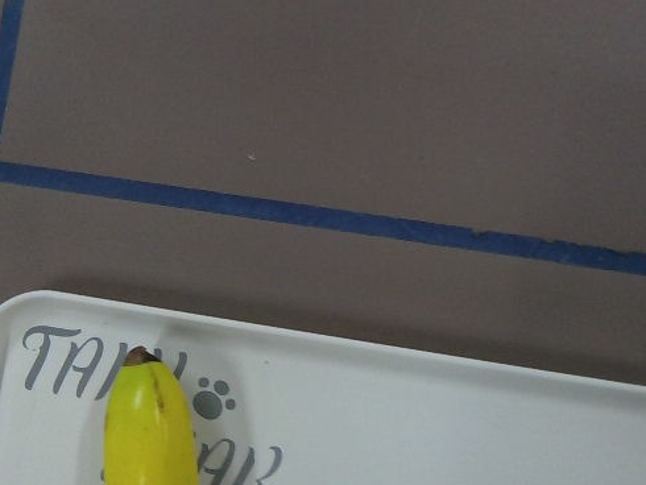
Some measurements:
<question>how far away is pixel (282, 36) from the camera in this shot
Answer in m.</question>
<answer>0.292 m</answer>
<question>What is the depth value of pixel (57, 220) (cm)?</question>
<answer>29.0 cm</answer>
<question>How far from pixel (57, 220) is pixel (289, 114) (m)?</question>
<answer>0.122 m</answer>
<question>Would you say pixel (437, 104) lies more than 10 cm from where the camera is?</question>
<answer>Yep</answer>
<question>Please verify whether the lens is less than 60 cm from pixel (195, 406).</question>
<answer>Yep</answer>
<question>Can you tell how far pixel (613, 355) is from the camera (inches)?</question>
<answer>10.9 in</answer>
